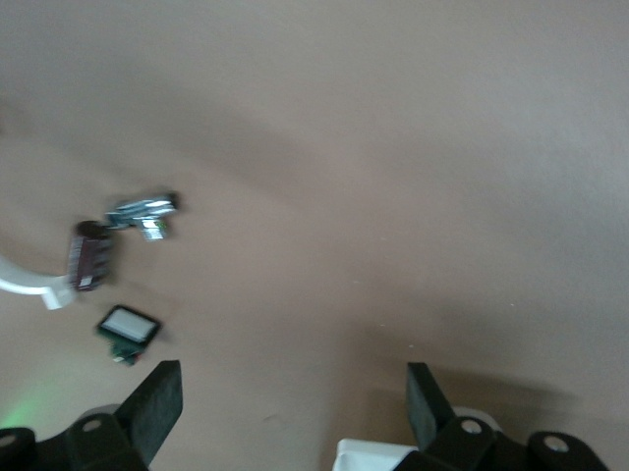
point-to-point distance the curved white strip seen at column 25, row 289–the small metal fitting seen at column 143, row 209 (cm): 16.3
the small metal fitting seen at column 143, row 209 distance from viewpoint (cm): 31.4
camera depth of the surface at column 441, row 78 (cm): 26.0
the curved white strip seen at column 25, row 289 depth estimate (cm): 36.2
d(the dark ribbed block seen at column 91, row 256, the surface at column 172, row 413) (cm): 24.5
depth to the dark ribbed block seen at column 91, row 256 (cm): 33.4
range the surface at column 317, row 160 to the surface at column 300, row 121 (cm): 3.2
